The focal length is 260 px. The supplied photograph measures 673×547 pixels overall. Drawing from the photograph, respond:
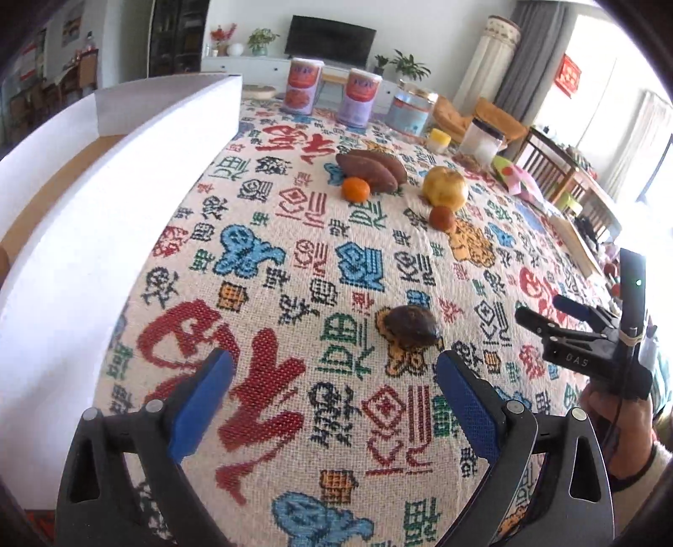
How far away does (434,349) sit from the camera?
0.626ft

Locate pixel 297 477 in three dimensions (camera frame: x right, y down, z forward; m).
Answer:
(-0.020, 0.115, 0.117)

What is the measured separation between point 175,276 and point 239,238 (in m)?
0.07

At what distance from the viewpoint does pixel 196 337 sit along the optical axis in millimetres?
154

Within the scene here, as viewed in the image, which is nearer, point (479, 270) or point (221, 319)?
point (221, 319)

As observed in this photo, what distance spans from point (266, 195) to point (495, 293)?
0.27 metres

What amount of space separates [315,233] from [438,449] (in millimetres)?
209

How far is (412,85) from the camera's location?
1.277 ft

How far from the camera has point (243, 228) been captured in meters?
0.22

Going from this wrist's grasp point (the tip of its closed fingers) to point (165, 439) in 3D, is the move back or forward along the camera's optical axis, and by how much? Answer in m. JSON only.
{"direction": "back", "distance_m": 0.079}

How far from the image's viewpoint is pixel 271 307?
0.597ft

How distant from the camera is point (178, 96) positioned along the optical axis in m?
0.26

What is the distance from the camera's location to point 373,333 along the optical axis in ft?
0.62

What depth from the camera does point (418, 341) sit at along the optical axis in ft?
0.56

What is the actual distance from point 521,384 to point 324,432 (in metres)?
0.19

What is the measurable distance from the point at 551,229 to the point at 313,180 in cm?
57.1

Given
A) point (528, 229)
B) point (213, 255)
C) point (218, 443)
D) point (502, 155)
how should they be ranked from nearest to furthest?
point (218, 443), point (213, 255), point (528, 229), point (502, 155)

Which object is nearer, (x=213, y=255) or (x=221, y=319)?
(x=221, y=319)

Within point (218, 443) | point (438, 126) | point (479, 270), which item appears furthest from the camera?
point (438, 126)

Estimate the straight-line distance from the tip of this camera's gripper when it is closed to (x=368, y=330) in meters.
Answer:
0.07

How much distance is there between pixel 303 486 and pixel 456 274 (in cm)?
23.8

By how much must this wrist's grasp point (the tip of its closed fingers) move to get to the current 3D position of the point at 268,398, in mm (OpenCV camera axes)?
(-39, 39, 13)

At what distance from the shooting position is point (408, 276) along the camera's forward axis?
234 millimetres

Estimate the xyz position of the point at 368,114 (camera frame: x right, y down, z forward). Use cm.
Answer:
(6.9, -32.0, 43.2)

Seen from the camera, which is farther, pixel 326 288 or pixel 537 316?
pixel 326 288

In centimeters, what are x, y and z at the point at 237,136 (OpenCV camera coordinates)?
(-14.6, -21.7, 33.5)

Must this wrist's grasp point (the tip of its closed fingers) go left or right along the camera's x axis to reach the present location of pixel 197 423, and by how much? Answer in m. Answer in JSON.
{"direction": "left", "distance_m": 0.046}
